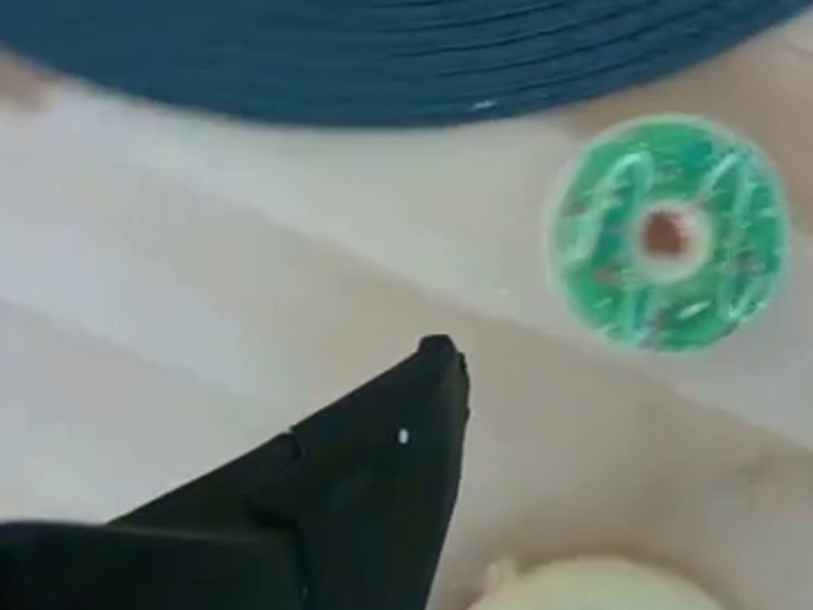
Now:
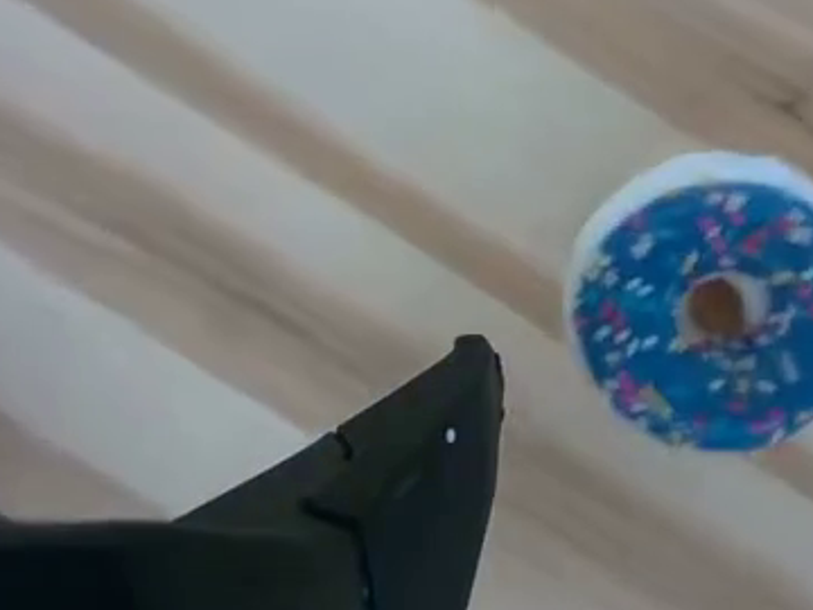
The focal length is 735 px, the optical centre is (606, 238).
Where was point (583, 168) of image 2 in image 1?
out of view
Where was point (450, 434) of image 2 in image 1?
on the gripper
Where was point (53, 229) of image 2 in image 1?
out of view
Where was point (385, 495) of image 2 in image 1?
on the gripper
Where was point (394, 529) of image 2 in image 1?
on the gripper
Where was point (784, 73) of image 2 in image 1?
out of view
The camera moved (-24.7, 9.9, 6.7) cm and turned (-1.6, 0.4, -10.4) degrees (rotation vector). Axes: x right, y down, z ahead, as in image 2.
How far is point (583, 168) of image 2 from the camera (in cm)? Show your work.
Match in image 1: out of view, so can't triangulate
Depth by eye ≈ 12.0 cm
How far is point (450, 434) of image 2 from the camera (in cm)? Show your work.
Match in image 1: it moves with the camera, so can't triangulate
Depth by eye ≈ 7.9 cm
